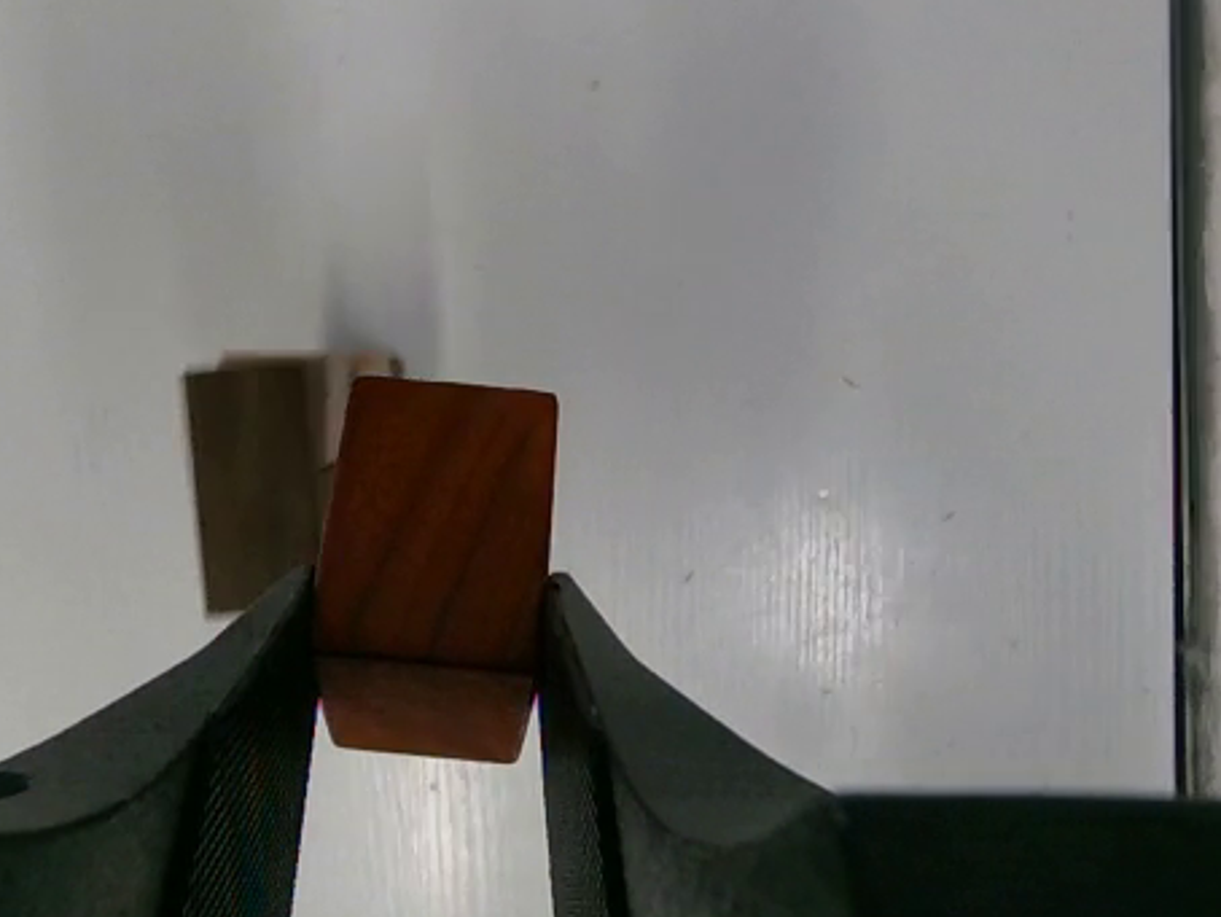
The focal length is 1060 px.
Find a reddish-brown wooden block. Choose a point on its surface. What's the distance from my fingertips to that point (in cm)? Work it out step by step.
Where the fingertips would meet: pixel (427, 589), depth ~ 14.9 cm
Reddish-brown wooden block: pixel (434, 552), depth ~ 14.0 cm
Ahead = object depth - fingertip depth = 14.0 - 14.9 = -0.9 cm
Right of the fingertips ~ 0.1 cm
Down from the fingertips ~ -0.6 cm
Total distance = sqrt(ahead**2 + right**2 + down**2) = sqrt((-0.9)**2 + 0.1**2 + (-0.6)**2) = 1.1 cm
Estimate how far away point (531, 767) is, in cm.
38.5
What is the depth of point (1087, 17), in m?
0.355
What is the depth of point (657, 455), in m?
0.375
